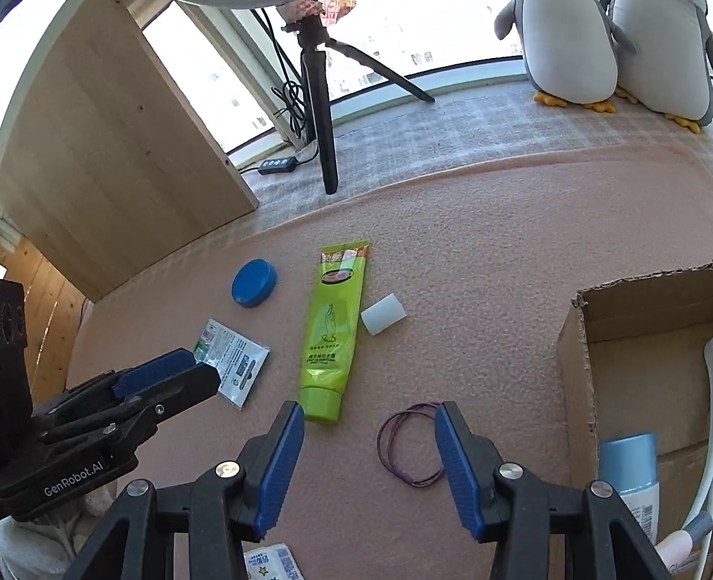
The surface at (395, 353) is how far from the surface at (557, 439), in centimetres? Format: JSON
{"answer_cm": 12.3}
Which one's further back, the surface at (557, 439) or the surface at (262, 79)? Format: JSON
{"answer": "surface at (262, 79)"}
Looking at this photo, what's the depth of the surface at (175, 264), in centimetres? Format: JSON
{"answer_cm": 43.0}
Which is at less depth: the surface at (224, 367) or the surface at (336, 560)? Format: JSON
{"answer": "surface at (336, 560)"}
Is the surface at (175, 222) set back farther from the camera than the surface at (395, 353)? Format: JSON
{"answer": true}
